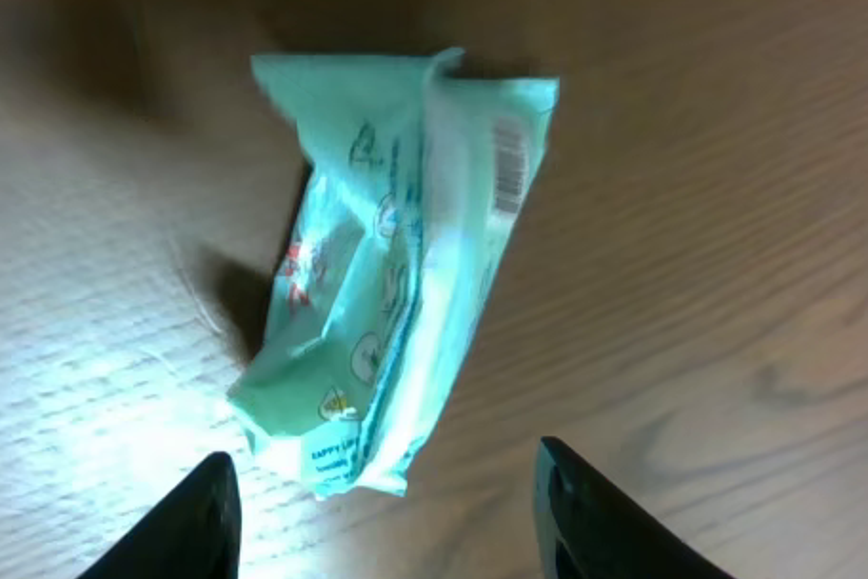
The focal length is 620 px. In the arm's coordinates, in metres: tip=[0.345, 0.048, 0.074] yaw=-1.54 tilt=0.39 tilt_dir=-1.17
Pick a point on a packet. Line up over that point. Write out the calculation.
Packet: at (324, 383)
Where the gripper would land: (284, 355)
Error right in the image ~ 0.007 m
Error up in the image ~ -0.004 m
Image right, in the arm's axes = (cos(yaw), sin(yaw)) = (cos(-1.54), sin(-1.54)) = (0.031, -1.000)
Image up, in the arm's axes = (-sin(yaw), cos(yaw)) = (1.000, 0.031)
Move = error right * image right + error up * image up = 0.007 * (0.031, -1.000) + (-0.004) * (1.000, 0.031) = (-0.004, -0.007) m
New position = tip + move = (0.345, 0.048) + (-0.004, -0.007) = (0.341, 0.041) m
Length of the move = sqrt((-0.004)**2 + (-0.007)**2) = 0.008 m
Lined up before the move (within 0.02 m)? 0.008 < 0.02, so yes
